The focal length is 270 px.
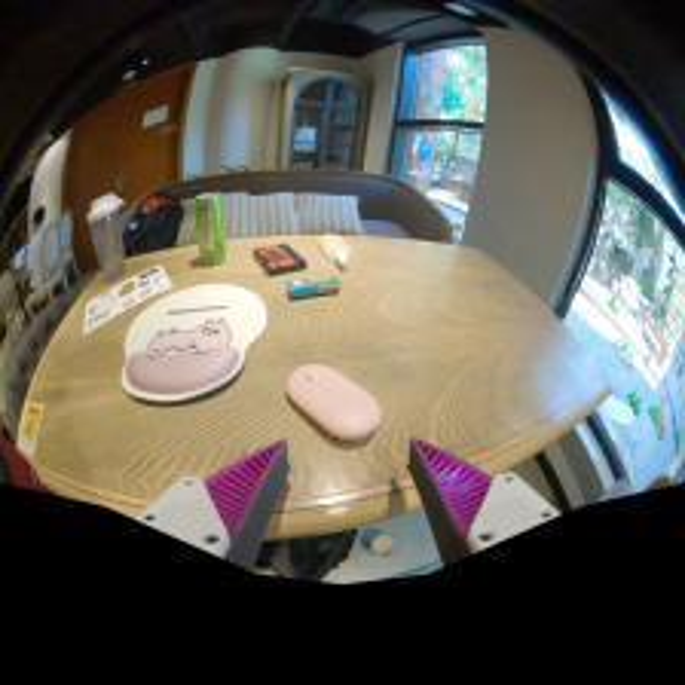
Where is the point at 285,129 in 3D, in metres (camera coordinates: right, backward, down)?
(-0.531, -1.850, -1.972)

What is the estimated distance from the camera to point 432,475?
10.9cm

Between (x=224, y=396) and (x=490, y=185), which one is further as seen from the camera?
(x=490, y=185)

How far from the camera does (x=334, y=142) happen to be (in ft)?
7.042

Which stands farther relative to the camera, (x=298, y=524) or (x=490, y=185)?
(x=490, y=185)

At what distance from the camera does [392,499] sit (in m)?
0.196

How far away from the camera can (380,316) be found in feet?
1.303

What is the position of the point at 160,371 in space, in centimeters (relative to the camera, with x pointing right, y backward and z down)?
(-20.7, -25.0, 3.4)

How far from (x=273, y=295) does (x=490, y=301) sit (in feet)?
1.372

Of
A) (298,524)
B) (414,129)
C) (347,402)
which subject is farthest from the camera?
(414,129)

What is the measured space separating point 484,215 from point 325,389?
1.336 m

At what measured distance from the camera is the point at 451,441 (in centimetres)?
24.2

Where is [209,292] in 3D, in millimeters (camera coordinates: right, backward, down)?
(-225, -406, -84)

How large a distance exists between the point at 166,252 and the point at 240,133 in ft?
8.041

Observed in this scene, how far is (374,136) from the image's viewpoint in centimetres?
196.5

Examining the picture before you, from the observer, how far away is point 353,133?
2.120 metres

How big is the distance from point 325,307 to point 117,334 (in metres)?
0.349

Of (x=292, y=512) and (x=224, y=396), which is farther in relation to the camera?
(x=224, y=396)

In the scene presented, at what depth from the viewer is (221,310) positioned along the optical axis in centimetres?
36.8

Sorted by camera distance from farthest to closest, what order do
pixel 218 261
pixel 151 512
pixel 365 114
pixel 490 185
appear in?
pixel 365 114 > pixel 490 185 > pixel 218 261 > pixel 151 512

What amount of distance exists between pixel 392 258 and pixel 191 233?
3.571 feet

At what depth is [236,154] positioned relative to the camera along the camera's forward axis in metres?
2.101

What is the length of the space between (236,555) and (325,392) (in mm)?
196
